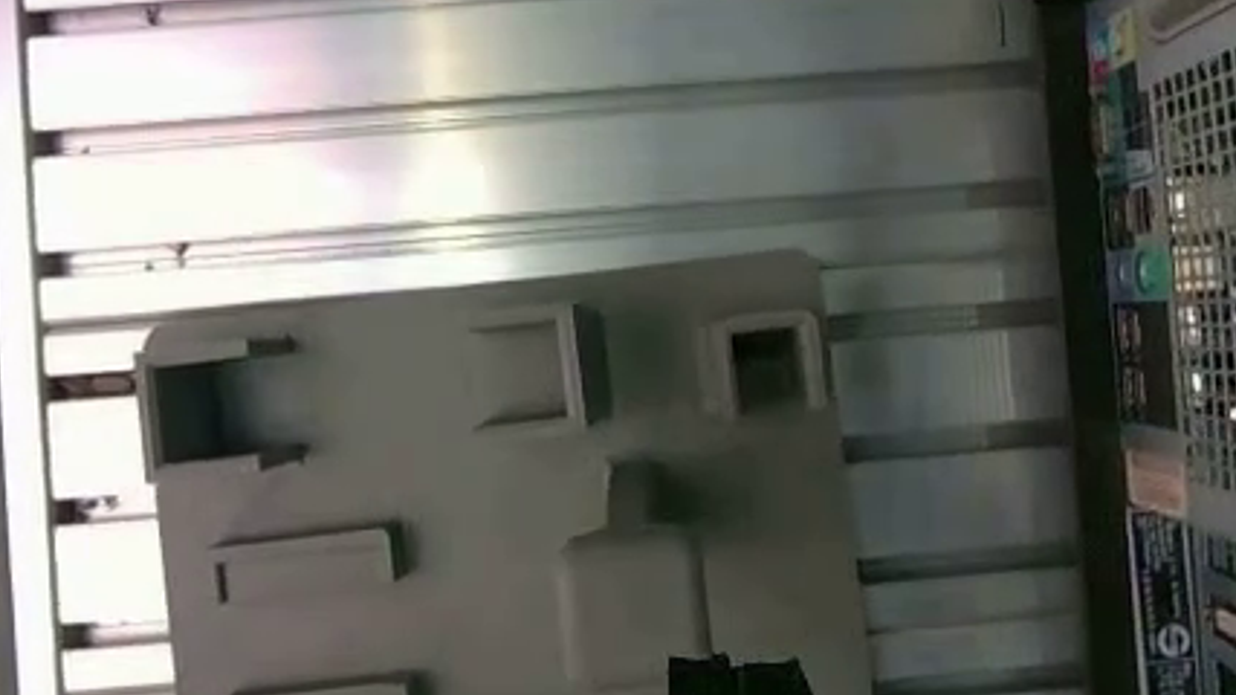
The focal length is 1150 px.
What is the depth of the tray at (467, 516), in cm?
36.2
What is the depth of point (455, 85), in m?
0.374
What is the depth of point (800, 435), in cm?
36.6
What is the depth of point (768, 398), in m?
0.356
